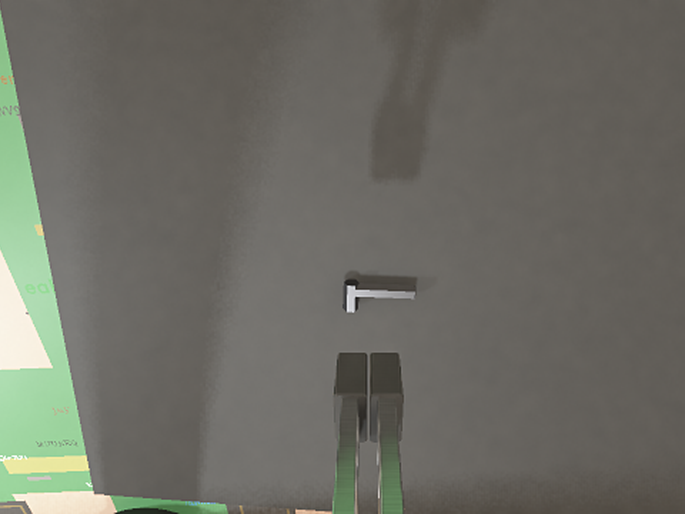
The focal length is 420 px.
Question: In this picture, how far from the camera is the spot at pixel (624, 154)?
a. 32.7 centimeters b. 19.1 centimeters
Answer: b

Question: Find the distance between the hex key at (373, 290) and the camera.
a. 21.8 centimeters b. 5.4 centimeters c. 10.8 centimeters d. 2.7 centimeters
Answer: a

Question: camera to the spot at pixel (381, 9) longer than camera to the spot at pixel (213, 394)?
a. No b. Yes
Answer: a

